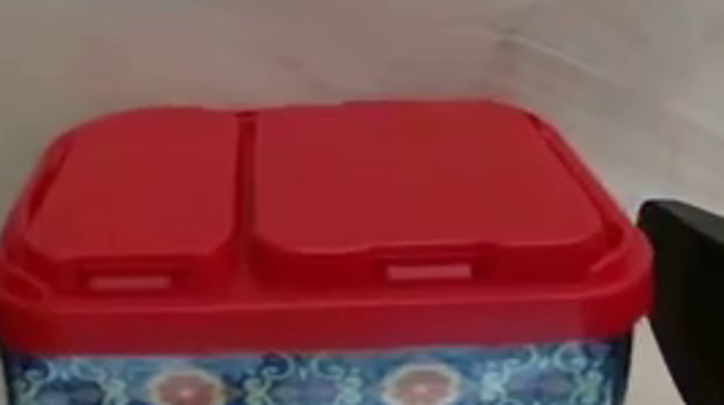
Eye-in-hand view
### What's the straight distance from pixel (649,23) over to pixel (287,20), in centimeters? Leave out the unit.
4.9

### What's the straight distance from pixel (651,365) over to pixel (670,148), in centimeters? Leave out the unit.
3.8

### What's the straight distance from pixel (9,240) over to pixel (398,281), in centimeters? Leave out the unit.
3.9

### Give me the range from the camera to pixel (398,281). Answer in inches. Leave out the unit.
3.3

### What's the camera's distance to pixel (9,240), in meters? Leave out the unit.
0.087

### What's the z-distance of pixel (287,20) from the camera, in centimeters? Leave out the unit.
11.8

